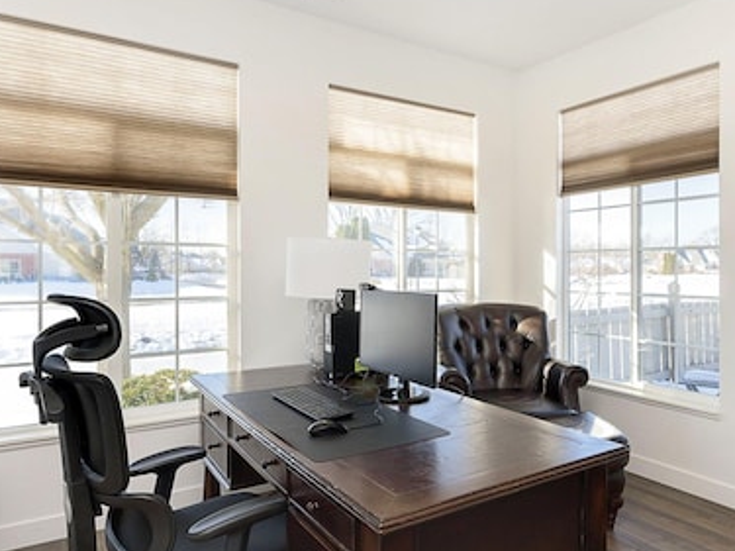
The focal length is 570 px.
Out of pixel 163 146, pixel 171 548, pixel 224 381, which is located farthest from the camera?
pixel 163 146

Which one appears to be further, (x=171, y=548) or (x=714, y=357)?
(x=714, y=357)

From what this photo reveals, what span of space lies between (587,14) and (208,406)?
310cm

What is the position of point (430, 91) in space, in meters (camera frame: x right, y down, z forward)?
(0.47, -1.33, 4.02)

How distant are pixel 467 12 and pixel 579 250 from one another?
1818 millimetres

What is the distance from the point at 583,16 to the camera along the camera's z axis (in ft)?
11.1

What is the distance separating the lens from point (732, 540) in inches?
103

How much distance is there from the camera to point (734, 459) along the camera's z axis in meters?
2.96

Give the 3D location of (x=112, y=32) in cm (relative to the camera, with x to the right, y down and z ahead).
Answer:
(-129, -126, 304)

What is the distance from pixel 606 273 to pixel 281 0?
2739mm

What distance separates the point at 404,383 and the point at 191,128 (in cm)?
194

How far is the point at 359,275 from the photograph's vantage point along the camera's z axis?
307 centimetres

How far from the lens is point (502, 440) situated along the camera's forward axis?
1743 millimetres

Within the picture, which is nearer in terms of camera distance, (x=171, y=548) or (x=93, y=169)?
(x=171, y=548)

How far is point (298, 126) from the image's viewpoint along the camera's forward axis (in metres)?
3.53

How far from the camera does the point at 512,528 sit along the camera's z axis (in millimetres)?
1505

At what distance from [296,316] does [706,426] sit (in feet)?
8.19

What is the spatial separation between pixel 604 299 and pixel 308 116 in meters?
2.34

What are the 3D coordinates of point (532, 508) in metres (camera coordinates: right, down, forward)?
(0.46, 0.64, 1.54)

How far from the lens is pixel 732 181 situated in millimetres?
2942

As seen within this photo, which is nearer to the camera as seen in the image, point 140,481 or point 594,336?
point 140,481

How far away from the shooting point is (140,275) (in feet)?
10.6

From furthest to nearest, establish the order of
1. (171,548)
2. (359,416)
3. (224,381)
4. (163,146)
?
(163,146)
(224,381)
(359,416)
(171,548)
